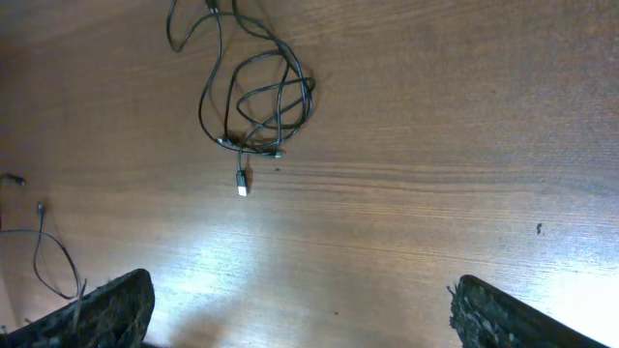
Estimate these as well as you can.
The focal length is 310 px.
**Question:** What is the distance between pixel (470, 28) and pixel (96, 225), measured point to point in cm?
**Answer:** about 67.9 cm

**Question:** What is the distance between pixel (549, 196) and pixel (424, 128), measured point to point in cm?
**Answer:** about 13.0 cm

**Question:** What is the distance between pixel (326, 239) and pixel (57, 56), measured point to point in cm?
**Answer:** about 57.8 cm

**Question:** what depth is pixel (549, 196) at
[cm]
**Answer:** about 28.9 cm

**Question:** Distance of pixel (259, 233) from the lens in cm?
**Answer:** about 43.6 cm

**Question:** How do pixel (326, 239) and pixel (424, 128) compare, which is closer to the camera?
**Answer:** pixel (424, 128)

